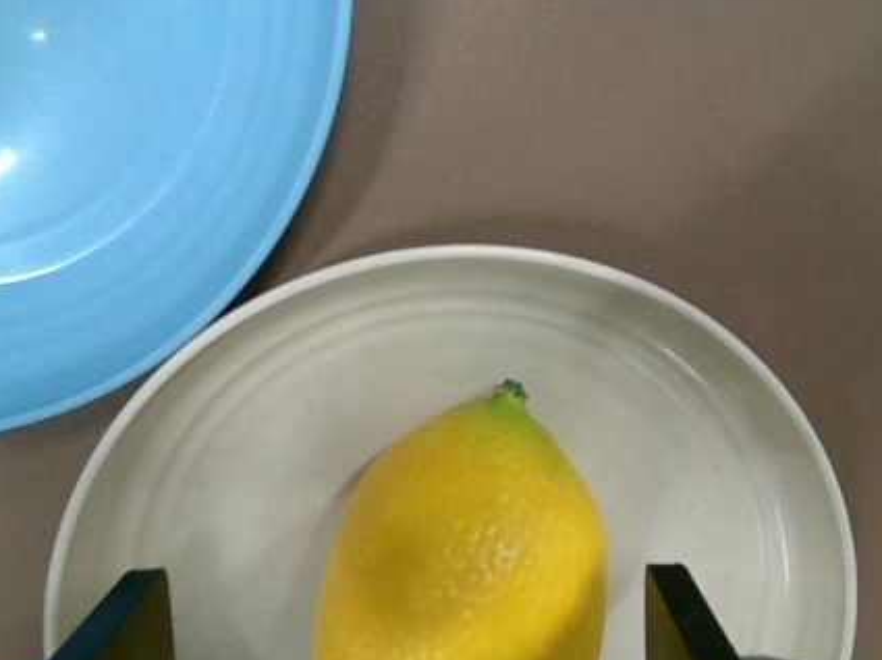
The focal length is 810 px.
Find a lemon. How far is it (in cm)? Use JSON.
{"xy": [463, 596], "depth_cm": 15.2}
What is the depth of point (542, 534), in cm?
15.9
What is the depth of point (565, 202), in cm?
20.2
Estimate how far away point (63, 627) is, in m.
0.176
